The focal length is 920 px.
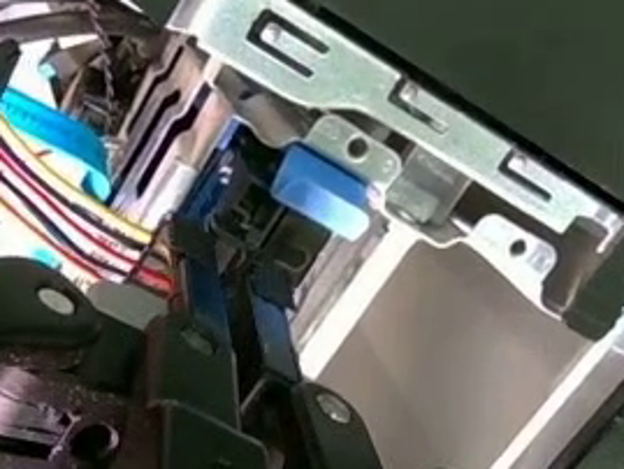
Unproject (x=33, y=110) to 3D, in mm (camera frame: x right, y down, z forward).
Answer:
(-60, -27, 196)

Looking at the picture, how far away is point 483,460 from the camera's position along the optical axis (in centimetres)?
18.7

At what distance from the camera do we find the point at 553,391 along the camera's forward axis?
0.18 m

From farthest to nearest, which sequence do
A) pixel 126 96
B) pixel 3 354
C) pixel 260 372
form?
1. pixel 126 96
2. pixel 260 372
3. pixel 3 354

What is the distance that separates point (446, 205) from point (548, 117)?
0.03 metres

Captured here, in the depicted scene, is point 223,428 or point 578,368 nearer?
point 223,428

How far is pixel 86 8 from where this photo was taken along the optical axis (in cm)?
22.7

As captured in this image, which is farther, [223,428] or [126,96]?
[126,96]

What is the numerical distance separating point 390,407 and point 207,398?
0.521 feet

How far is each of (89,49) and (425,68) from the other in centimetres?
15.4

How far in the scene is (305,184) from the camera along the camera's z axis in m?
0.16

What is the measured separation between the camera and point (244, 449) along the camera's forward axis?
0.10 metres

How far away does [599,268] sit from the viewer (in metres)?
0.17

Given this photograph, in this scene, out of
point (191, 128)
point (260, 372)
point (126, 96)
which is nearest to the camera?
point (260, 372)

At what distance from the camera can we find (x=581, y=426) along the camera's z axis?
0.577 feet

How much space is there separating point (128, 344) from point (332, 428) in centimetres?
2.9

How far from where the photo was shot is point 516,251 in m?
0.17

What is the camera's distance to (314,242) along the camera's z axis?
168 mm

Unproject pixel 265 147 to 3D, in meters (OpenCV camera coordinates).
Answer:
(-0.009, -0.015, 0.166)

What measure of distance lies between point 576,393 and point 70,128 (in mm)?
117

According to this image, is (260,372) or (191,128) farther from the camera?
(191,128)

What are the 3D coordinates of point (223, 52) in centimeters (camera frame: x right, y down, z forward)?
(-1.3, -2.7, 14.1)
